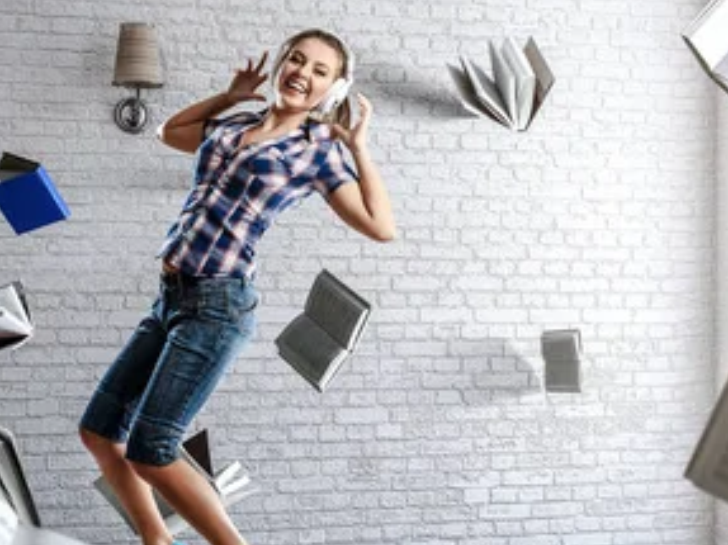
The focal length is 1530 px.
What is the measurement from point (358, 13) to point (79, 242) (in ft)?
4.48

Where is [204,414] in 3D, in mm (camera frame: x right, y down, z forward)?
(-590, 527, 5697)

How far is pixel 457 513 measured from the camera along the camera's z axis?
19.6 feet

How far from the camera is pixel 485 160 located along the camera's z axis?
6.02m

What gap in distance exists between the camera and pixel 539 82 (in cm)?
583

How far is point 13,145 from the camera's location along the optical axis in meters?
5.53

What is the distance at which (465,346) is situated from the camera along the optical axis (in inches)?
236

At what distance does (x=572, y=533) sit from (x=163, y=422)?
2.71 meters

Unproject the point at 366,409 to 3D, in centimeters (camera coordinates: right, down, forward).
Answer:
(1, 53, 588)

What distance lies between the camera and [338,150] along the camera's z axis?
4026 mm

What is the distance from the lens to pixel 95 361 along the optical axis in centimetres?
558

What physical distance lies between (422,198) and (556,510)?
1.37 meters

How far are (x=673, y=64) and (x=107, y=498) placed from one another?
2880 millimetres

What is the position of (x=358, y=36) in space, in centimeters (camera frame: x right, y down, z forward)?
(-2, -90, 588)

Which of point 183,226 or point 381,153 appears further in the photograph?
point 381,153

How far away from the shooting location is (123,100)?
5628 millimetres

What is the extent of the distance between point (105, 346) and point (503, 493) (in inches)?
65.6

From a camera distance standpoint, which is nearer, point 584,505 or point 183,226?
point 183,226

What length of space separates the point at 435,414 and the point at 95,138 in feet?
5.44

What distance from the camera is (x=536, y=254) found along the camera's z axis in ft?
20.0

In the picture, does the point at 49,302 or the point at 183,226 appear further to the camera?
the point at 49,302
